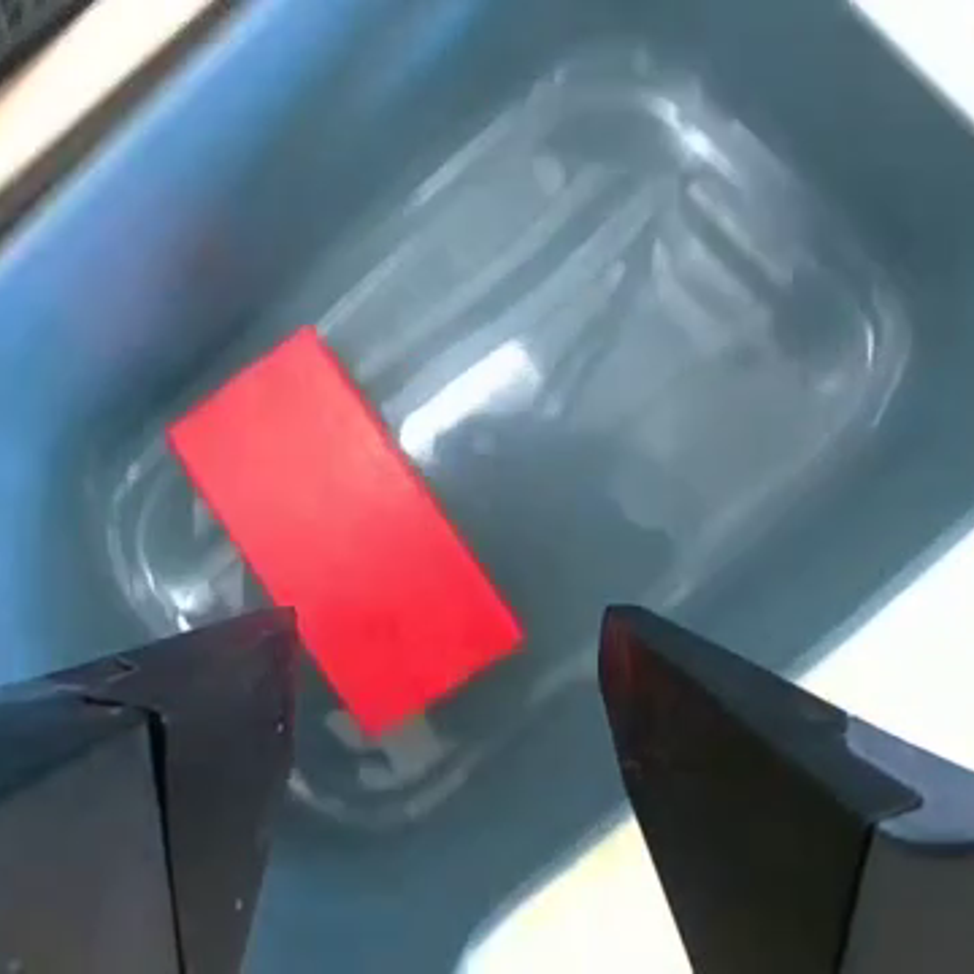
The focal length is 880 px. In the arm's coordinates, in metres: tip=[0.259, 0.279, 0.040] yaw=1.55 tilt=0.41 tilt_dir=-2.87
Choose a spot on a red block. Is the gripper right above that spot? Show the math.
Red block: at (347, 531)
Spot straight below the gripper: (455, 631)
Offset right in the image ≈ -0.016 m
Offset up in the image ≈ 0.015 m
Image right, in the arm's axes = (cos(yaw), sin(yaw)) = (cos(1.55), sin(1.55)) = (0.021, 1.000)
Image up, in the arm's axes = (-sin(yaw), cos(yaw)) = (-1.000, 0.021)
Move = offset right * image right + offset up * image up = -0.016 * (0.021, 1.000) + 0.015 * (-1.000, 0.021) = (-0.015, -0.016) m
Target = tip + move = (0.259, 0.279) + (-0.015, -0.016) = (0.244, 0.263) m
Length of the move = sqrt((-0.015)^2 + (-0.016)^2) = 0.022 m
Lined up (within 0.02 m)? 0.022 >= 0.02, so no
